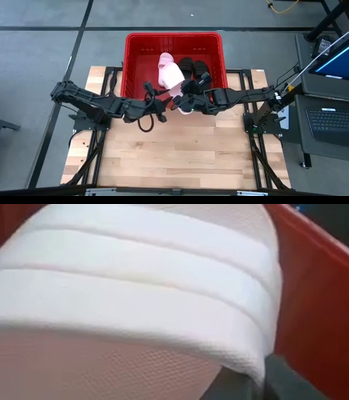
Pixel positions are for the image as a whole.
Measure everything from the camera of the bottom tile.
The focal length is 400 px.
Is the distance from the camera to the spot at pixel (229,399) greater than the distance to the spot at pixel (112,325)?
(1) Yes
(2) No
2
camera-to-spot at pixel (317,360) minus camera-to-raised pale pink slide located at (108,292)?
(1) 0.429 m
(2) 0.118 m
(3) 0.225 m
1
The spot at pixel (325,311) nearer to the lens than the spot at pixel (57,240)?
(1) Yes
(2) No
2
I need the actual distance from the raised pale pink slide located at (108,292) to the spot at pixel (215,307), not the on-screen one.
0.028 m.
